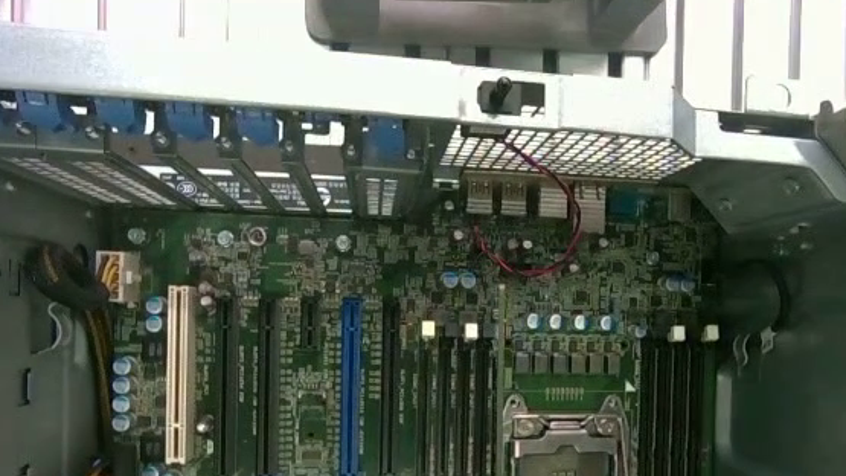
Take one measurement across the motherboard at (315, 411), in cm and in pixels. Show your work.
Actual size ≈ 28.2 cm
Opposite edges: (113, 424), (659, 390)
Size in the image = sqrt((659 - 113)^2 + (424 - 390)^2) = 547 px
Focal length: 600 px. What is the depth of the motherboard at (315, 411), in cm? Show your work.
Distance from the camera = focal length * actual size / size in the image = 600 * 28.2 / 547 = 30.9 cm
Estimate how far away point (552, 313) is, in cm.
32.9
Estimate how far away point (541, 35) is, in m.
0.342
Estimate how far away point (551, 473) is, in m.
0.327
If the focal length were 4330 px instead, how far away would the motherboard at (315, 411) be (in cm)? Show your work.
Distance from the camera = focal length * actual size / size in the image = 4330 * 28.2 / 547 = 223.2 cm
